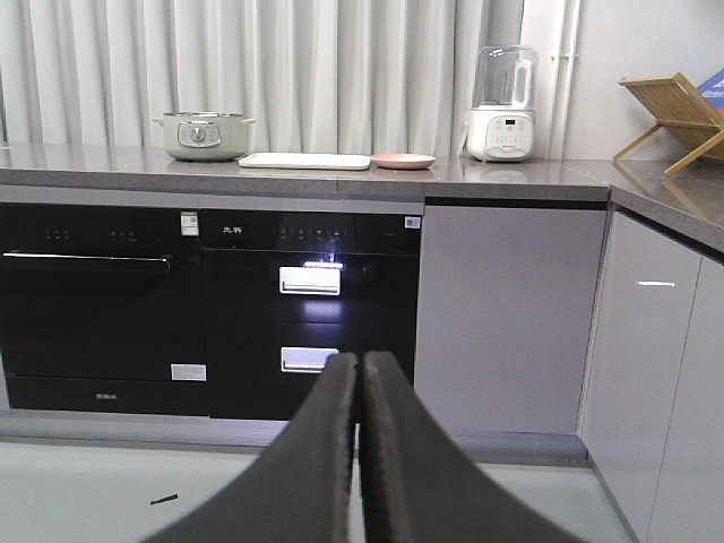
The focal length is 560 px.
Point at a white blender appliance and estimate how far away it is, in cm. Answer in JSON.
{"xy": [501, 125], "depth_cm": 179.3}
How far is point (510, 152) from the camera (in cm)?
181.8
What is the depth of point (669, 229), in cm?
118.0
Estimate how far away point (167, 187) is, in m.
1.465
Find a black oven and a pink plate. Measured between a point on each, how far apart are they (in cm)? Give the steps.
Black oven: at (302, 287), depth ≈ 154.1 cm
Pink plate: at (393, 161), depth ≈ 162.6 cm
Difference across the image ≈ 44.3 cm
Depth difference = 162.6 − 154.1 = 8.5 cm
Distance = √(difference across the image² + depth difference²) = √(44.3² + 8.5²) = 45.1 cm
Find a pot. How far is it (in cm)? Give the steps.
Position in the image: (207, 136)
Opposite edges: (164, 136), (246, 136)
Apparent span = 246 − 164 = 82 px
Real span ≈ 23.6 cm
Depth = focal length × real span ÷ apparent span = 560 × 23.6 ÷ 82 = 161.2 cm
